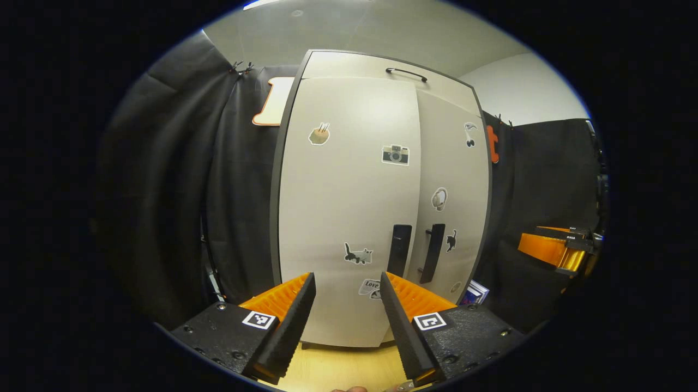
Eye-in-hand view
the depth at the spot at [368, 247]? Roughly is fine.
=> Estimated at 29 centimeters.
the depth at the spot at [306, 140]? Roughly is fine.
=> Estimated at 28 centimeters.
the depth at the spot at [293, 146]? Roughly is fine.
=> Estimated at 28 centimeters.
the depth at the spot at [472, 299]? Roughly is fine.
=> Estimated at 40 centimeters.
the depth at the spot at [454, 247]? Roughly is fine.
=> Estimated at 35 centimeters.
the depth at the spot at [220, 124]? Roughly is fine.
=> Estimated at 56 centimeters.
